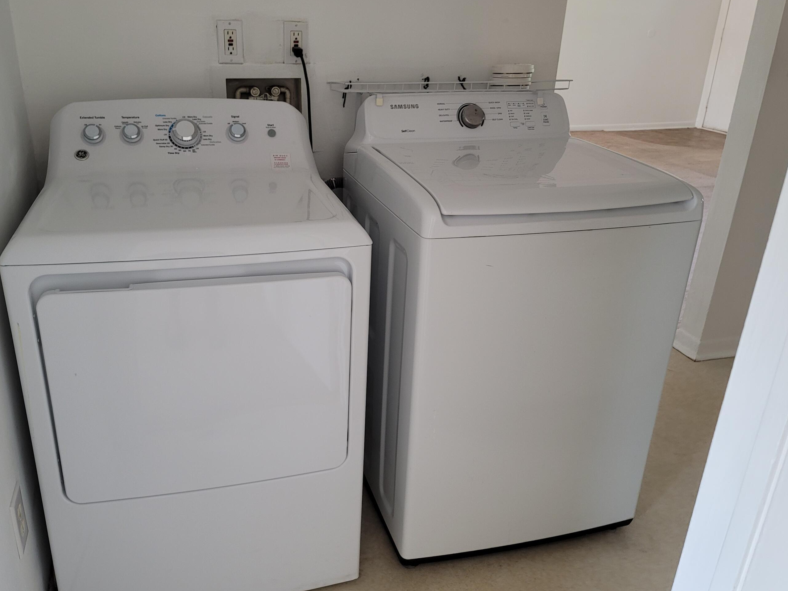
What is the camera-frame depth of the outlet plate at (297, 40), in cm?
193.2
